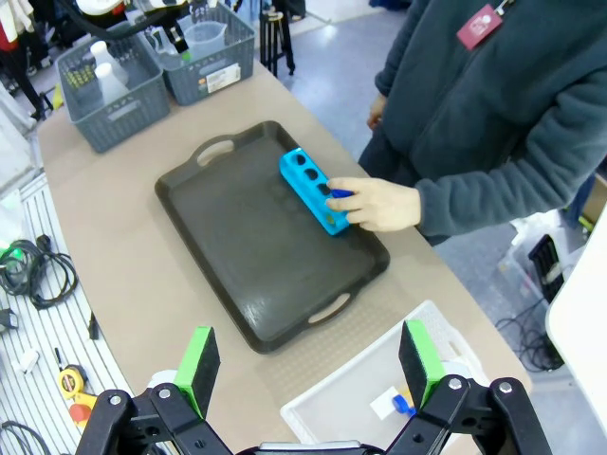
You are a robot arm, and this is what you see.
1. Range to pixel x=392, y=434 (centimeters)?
49.8 cm or so.
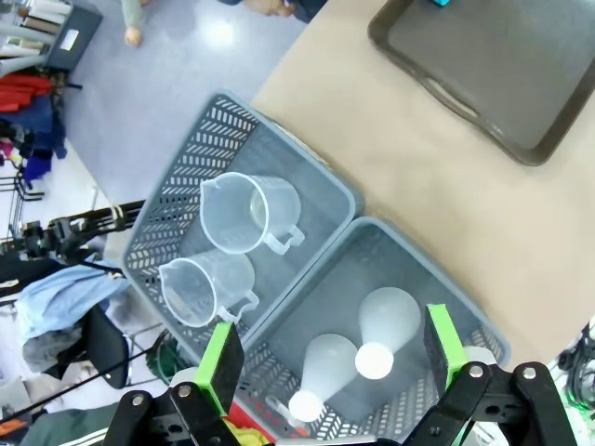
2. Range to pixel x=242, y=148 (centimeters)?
50.0 cm or so.
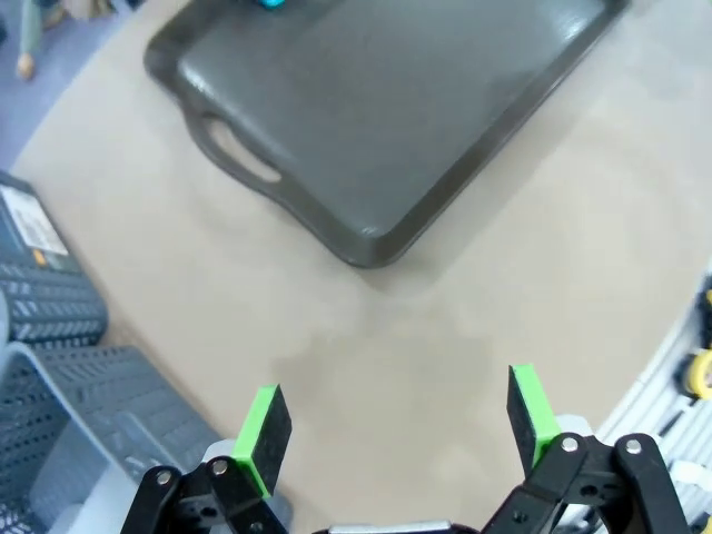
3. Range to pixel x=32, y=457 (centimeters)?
26.8 cm or so.
